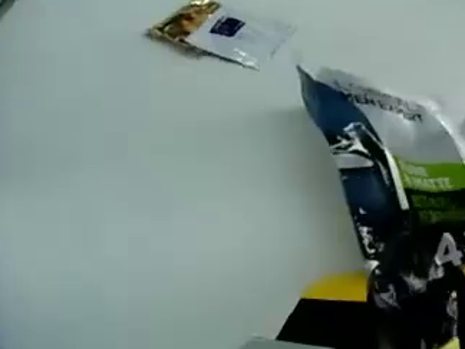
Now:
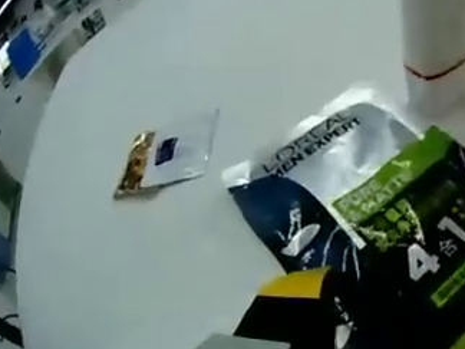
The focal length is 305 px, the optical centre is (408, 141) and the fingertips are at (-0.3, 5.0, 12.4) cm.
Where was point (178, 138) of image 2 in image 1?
[245, 24]
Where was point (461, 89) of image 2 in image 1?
out of view
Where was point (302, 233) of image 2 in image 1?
[356, 156]
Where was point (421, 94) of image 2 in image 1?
out of view
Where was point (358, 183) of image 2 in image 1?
[412, 159]
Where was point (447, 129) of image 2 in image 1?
out of view
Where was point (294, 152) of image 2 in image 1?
[366, 96]
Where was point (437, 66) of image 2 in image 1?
out of view
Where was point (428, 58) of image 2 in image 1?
out of view
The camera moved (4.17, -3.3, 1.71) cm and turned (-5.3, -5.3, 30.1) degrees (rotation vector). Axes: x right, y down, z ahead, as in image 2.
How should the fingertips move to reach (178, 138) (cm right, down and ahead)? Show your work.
Match in image 1: (245, 24)
Lens distortion: too large to triangulate
Depth ≈ 18.8 cm
Right of the camera ≈ -18.0 cm
Down from the camera ≈ -0.2 cm
From the fingertips = (right, down, depth) − fingertips = (-18.0, -0.2, 18.8) − (-0.3, 5.0, 12.4) = (-17.7, -5.2, 6.4) cm
If I closed now, would that point be between the fingertips? no
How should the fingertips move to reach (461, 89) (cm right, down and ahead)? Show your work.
Match in image 1: out of view, so can't triangulate
Depth ≈ 17.7 cm
Right of the camera = (x − centre x) × depth / focal length = (461 − 408) × 17.7 / 305 = 3.1 cm
Down from the camera = (y − centre y) × depth / focal length = (89 − 141) × 17.7 / 305 = -3.0 cm
From the fingertips = (right, down, depth) − fingertips = (3.1, -3.0, 17.7) − (-0.3, 5.0, 12.4) = (3.4, -8.0, 5.3) cm
If I closed now, would that point be between the fingertips? no
